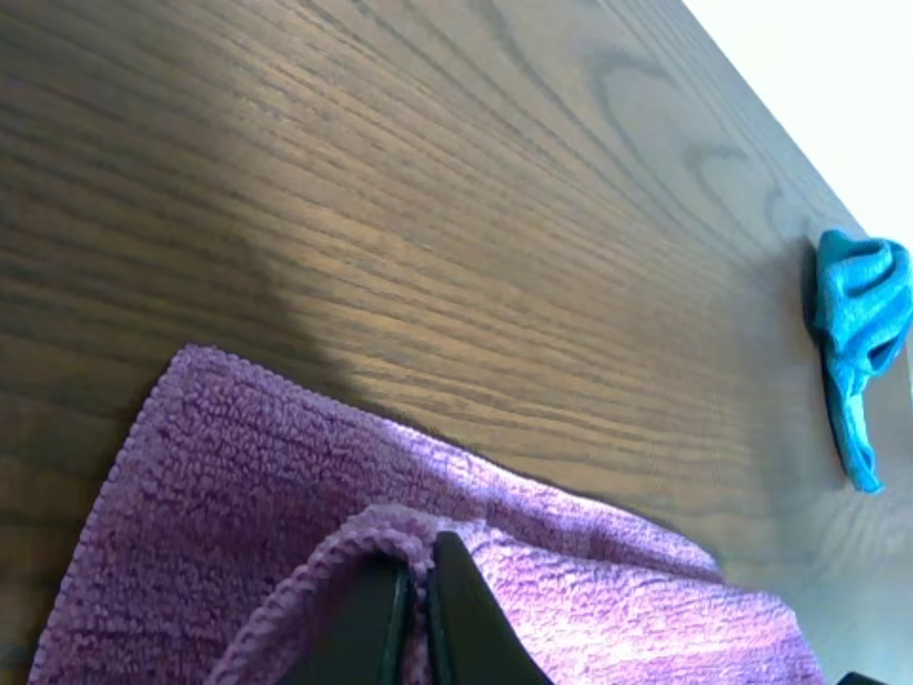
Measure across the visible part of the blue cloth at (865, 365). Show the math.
Actual size ≈ 20.3 cm
Edges: (862, 491), (870, 240)
Size in pixels = √((870 − 862)² + (491 − 240)²) = 251 px
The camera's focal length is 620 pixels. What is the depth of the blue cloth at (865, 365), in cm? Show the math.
Depth = focal length × actual size ÷ size in pixels = 620 × 20.3 ÷ 251 = 50.1 cm
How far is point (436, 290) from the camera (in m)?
0.19
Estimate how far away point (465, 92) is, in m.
0.21
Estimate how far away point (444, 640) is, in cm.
6.2
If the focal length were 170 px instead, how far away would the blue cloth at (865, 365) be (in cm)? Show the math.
Depth = focal length × actual size ÷ size in pixels = 170 × 20.3 ÷ 251 = 13.7 cm
